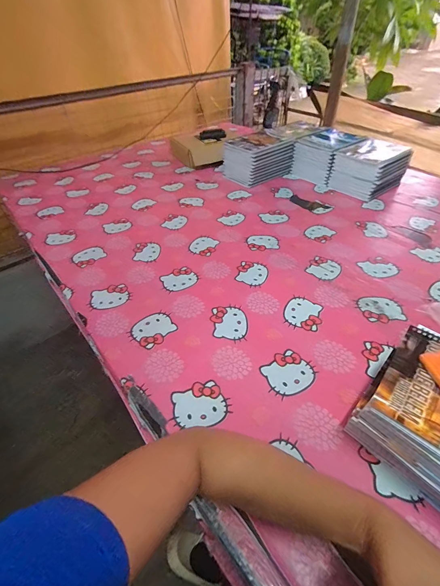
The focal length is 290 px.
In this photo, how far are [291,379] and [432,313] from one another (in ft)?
1.03

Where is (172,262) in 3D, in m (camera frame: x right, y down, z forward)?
(-0.116, -0.075, 0.704)

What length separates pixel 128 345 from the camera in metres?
0.52

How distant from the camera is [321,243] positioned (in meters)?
0.75

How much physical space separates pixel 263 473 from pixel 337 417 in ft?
0.58

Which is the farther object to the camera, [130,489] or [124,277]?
[124,277]

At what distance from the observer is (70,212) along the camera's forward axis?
0.91 m

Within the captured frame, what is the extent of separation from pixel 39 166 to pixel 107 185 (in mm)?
527

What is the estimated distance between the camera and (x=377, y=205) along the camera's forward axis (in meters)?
0.90

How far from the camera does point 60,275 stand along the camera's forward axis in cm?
66.4

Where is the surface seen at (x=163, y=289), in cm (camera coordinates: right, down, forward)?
(-12.2, -0.8, 63.6)

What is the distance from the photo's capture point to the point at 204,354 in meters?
0.51

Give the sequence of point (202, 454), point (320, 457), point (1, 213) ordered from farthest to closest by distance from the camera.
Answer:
point (1, 213), point (320, 457), point (202, 454)

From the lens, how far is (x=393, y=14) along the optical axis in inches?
64.11

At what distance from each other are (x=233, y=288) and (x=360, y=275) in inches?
11.38

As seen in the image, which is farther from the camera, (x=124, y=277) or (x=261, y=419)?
(x=124, y=277)

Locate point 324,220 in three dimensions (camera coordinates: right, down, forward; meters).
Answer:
(0.298, -0.206, 0.832)

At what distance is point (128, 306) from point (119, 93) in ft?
4.33

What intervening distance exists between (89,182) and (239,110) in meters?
1.14

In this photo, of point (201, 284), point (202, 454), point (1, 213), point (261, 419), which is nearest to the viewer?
point (202, 454)

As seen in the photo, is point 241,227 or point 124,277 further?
point 241,227

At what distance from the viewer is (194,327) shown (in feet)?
1.81

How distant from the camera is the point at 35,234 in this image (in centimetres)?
81.3
